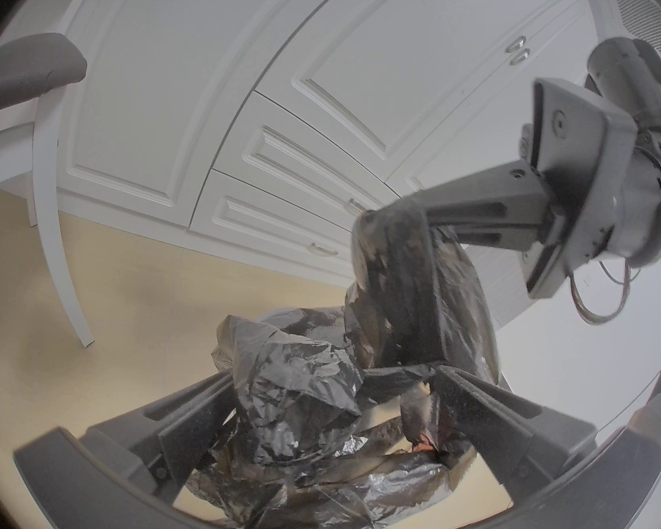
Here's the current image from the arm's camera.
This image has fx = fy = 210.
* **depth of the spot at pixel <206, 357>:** 38.2cm
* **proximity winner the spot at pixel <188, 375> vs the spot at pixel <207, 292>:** The spot at pixel <188, 375>
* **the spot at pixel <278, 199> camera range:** 49.9cm
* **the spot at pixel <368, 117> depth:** 40.1cm
